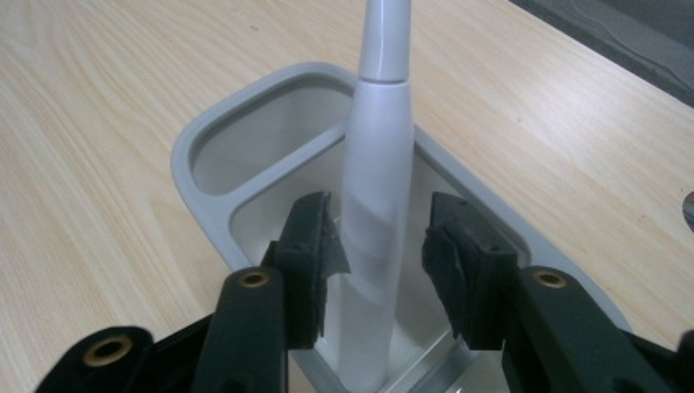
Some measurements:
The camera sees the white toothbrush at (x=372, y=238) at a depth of 9.6cm.
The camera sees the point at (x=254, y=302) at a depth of 6.1cm.
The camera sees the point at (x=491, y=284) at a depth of 7.2cm.
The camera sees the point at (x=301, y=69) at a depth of 13.9cm.
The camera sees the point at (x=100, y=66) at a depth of 28.9cm.
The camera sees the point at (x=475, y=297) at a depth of 7.3cm.
